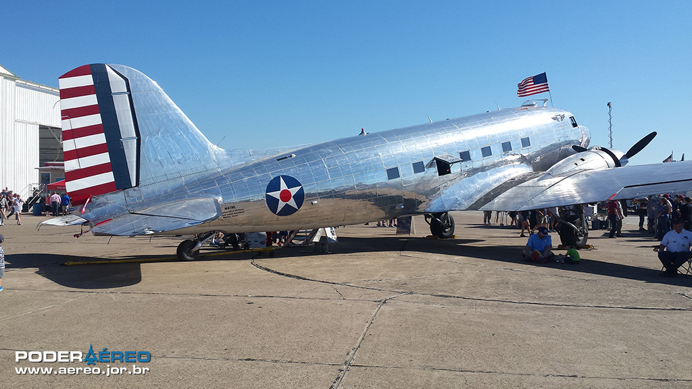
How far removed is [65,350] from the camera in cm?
560

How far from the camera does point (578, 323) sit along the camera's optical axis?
6.77 m

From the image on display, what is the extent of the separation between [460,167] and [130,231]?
33.2ft

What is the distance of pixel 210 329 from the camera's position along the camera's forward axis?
6.47m

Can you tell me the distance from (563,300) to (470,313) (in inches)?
75.7

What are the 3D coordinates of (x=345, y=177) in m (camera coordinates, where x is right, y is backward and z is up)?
(-0.01, -13.15, 0.45)

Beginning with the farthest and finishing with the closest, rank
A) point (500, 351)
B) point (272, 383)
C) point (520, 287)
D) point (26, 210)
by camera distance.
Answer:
point (26, 210) > point (520, 287) > point (500, 351) > point (272, 383)

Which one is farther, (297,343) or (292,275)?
(292,275)

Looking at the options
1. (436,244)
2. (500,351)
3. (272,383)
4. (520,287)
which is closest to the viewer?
(272,383)

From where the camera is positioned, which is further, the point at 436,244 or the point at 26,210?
the point at 26,210

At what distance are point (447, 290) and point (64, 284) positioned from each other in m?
7.52

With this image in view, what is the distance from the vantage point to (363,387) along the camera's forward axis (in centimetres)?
466

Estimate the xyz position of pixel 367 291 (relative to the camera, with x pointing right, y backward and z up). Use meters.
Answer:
(0.41, -9.00, -1.82)

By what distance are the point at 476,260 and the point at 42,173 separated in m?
49.4

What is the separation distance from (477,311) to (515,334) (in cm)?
122

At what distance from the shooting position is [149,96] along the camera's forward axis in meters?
11.7

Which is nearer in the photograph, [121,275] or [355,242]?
[121,275]

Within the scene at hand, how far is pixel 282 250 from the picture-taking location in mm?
15531

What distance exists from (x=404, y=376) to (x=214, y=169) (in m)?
8.49

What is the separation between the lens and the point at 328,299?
832 centimetres

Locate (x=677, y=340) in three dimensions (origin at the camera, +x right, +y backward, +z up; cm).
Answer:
(416, -602, -184)

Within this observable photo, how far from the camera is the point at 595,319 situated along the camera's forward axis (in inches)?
275

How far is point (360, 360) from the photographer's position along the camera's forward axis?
5.38 metres
